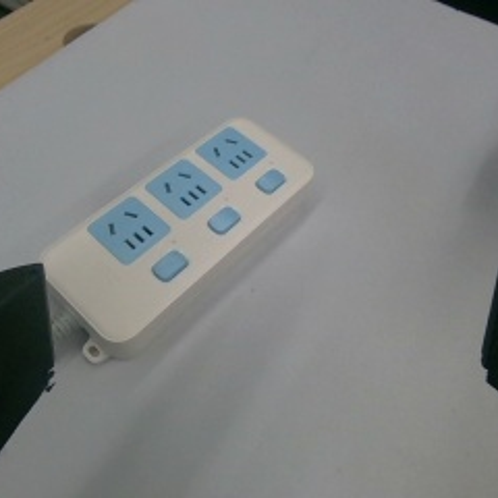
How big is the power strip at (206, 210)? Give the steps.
True size ≈ 16.7 cm
Endpoints: (68, 320), (286, 147)
Size in the image = √((286 − 68)² + (320 − 147)²) = 278 px
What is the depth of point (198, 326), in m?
0.25
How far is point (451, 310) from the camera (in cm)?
27.3
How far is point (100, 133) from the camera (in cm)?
32.1
